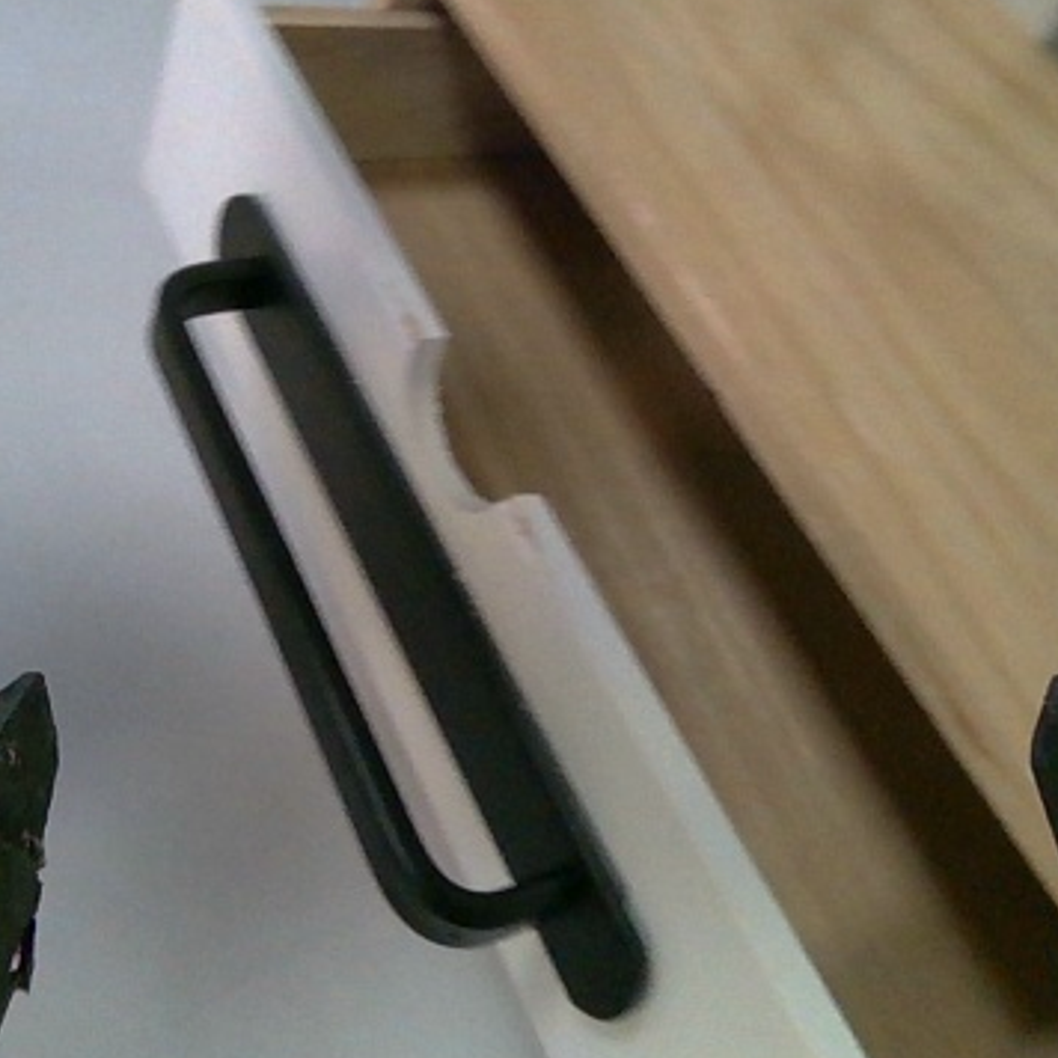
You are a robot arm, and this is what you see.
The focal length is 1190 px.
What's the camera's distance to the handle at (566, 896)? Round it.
About 22 cm.
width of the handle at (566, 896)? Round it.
About 4 cm.
